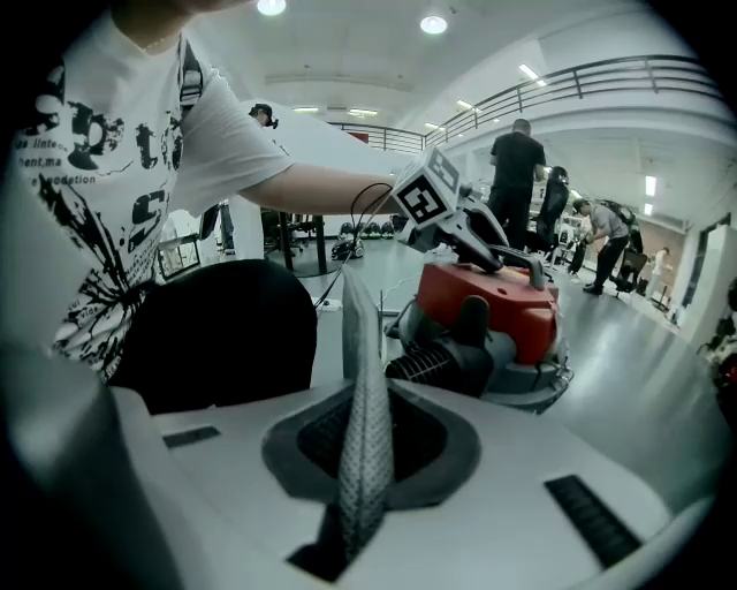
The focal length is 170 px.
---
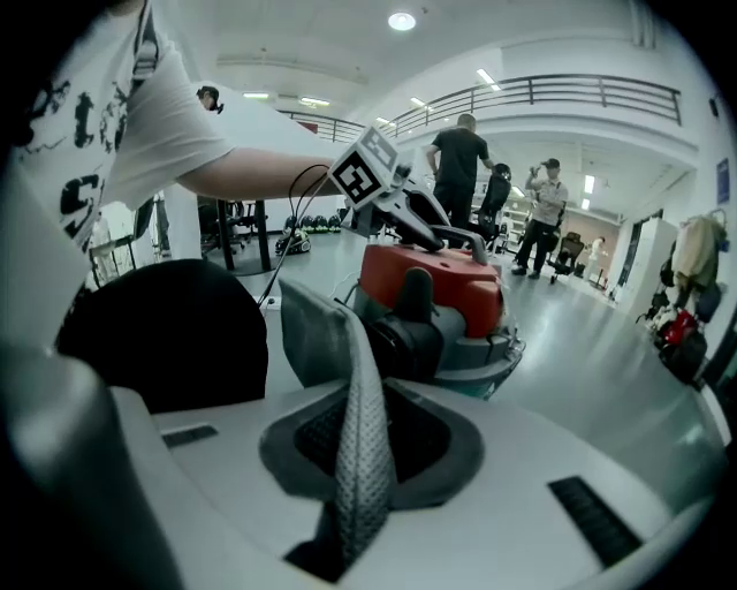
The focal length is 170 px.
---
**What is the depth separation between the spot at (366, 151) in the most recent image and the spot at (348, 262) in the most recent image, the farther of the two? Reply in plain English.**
The gap is 1.64 metres.

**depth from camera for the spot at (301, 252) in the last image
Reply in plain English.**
2.01 metres, roughly.

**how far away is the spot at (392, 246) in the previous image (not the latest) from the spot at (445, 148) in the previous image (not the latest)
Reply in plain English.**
I get 3.72 metres.

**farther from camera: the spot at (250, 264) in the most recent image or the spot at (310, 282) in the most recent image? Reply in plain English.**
The spot at (250, 264) in the most recent image, it's more distant.

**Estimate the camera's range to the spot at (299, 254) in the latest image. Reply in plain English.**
About 1.99 metres from the camera.

